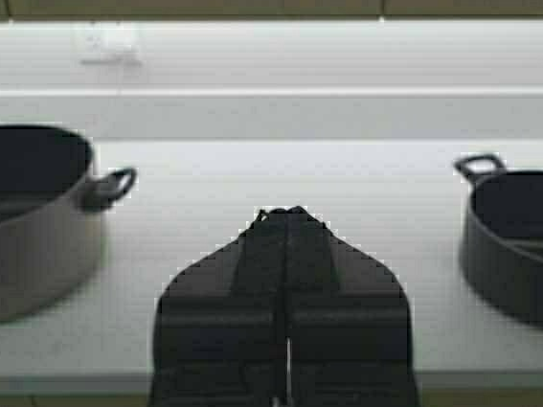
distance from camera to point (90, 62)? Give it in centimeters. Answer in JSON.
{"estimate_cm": 101.9}
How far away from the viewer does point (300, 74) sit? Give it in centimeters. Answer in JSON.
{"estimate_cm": 101.0}
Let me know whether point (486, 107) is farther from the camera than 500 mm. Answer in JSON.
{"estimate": true}
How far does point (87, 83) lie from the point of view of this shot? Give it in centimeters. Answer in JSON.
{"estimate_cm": 103.9}
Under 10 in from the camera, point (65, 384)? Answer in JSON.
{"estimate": false}
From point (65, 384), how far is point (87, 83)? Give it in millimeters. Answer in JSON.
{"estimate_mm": 568}
